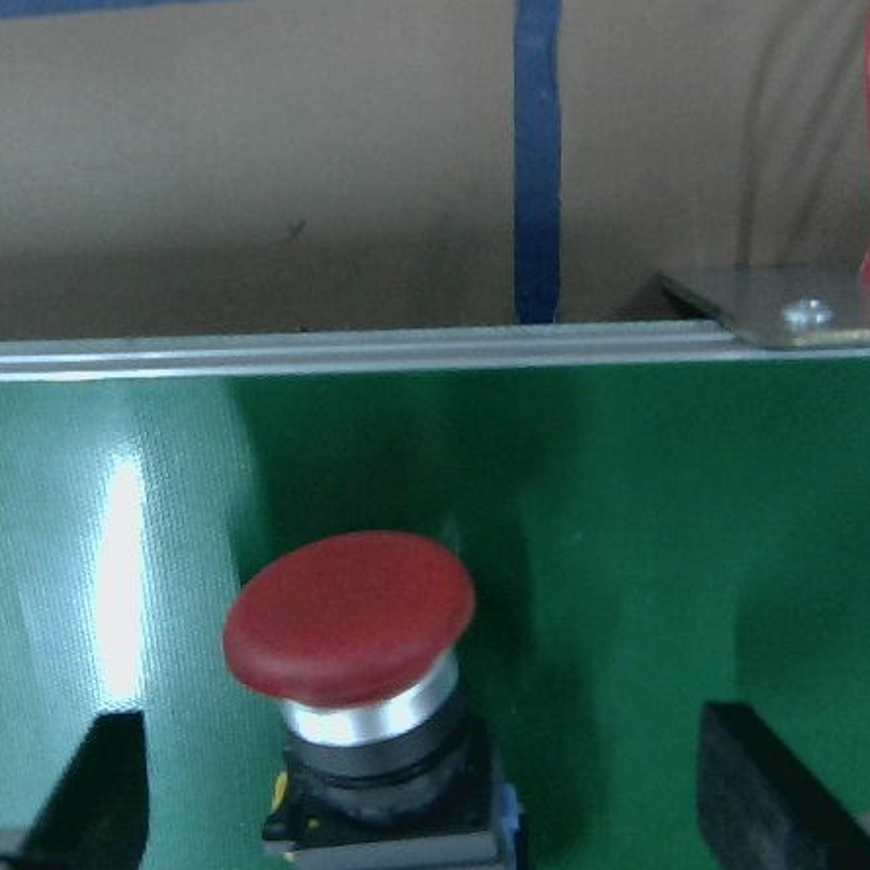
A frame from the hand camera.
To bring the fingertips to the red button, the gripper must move 1.2 cm left, 2.7 cm up and 2.2 cm back.
